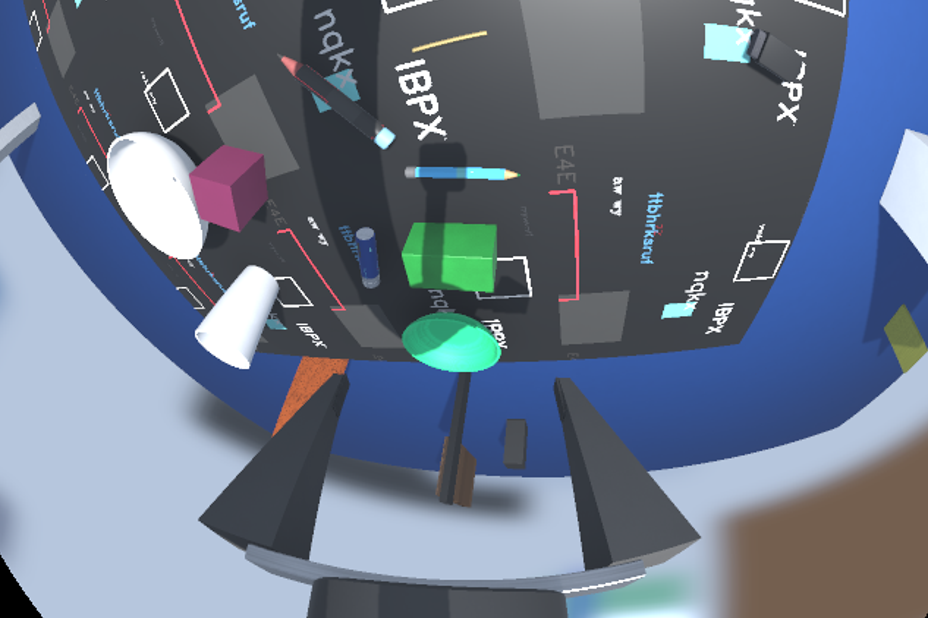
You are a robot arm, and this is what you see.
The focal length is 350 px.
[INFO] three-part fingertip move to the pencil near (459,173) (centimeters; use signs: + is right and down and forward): [0, -6, 14]
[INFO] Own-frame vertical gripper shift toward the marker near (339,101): up
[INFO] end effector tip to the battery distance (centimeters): 19
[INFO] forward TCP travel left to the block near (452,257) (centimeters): 13
